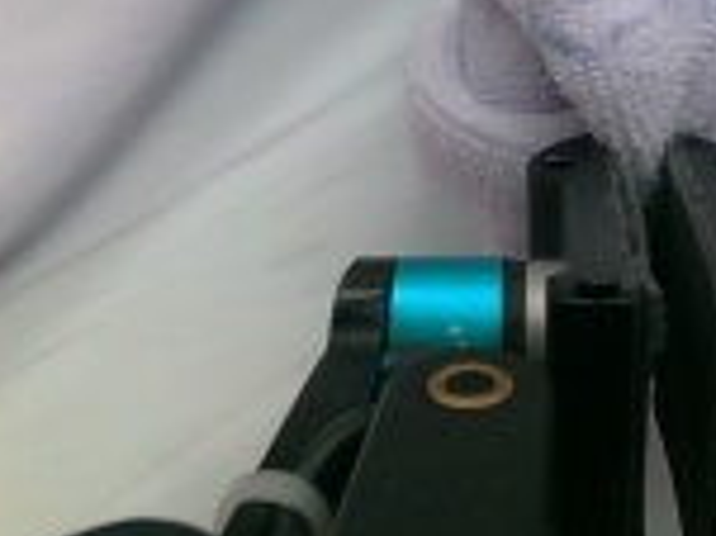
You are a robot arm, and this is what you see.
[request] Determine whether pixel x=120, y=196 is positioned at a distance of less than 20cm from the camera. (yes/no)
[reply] yes
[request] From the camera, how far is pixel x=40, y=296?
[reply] 14.6cm or so.
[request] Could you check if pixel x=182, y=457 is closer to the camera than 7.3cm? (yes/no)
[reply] no
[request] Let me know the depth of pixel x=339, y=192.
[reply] Estimated at 14.7cm.
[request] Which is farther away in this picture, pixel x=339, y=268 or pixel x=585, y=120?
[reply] Pixel x=339, y=268 lies farther out.
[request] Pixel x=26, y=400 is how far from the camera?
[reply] Its depth is about 13.8cm.
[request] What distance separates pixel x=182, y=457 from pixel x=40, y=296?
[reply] My estimate is 3.1cm.
